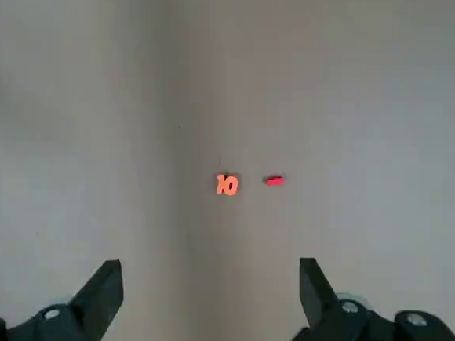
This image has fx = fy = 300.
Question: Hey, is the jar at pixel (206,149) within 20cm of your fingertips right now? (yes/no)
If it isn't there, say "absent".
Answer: absent

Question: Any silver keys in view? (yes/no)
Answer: No

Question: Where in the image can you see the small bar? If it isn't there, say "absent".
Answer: (275,182)

